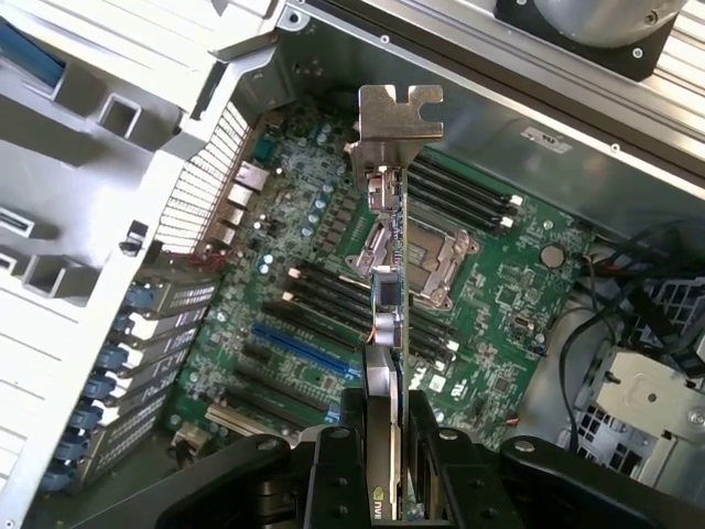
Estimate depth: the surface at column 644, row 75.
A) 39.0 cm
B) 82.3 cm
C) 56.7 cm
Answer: A)
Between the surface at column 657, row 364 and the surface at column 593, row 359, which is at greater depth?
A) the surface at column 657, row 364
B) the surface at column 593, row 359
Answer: B)
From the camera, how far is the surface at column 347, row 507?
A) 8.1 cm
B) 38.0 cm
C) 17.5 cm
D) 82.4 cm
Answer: A)
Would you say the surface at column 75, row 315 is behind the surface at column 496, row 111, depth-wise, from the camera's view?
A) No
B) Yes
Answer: B)
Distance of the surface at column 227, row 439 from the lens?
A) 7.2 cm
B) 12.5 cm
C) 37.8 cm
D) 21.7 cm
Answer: C)
